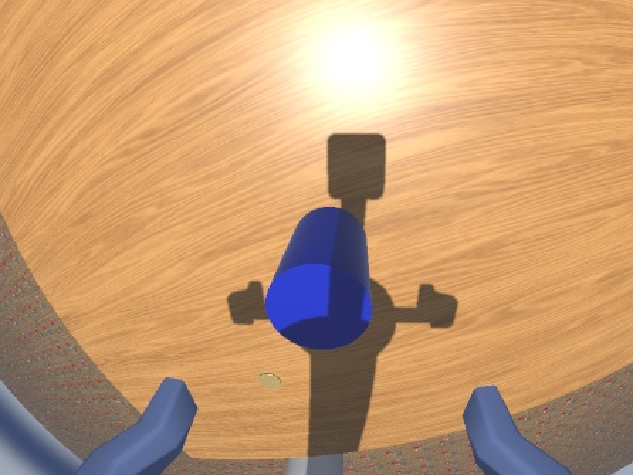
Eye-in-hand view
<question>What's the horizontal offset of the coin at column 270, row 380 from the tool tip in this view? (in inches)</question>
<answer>left 2.6 inches</answer>
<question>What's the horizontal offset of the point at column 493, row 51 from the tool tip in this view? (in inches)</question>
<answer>right 3.8 inches</answer>
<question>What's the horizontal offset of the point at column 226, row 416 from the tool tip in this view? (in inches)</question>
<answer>left 5.4 inches</answer>
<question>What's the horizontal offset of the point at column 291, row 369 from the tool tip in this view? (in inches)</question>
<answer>left 1.7 inches</answer>
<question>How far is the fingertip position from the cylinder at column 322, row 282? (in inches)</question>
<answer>~2.1 inches</answer>
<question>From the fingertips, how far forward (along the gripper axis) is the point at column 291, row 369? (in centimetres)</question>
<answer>~12.5 centimetres</answer>
